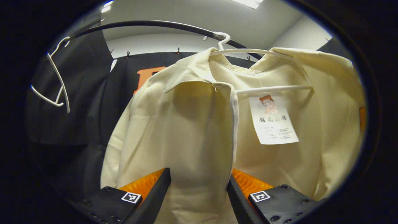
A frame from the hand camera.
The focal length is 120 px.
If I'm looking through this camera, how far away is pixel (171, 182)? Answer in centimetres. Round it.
11cm.
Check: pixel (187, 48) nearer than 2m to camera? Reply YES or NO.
YES.
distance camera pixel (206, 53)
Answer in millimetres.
157mm.
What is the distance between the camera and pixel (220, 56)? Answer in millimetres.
172mm.
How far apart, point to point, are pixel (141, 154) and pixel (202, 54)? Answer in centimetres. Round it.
19cm.
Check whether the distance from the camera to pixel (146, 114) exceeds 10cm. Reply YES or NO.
YES.
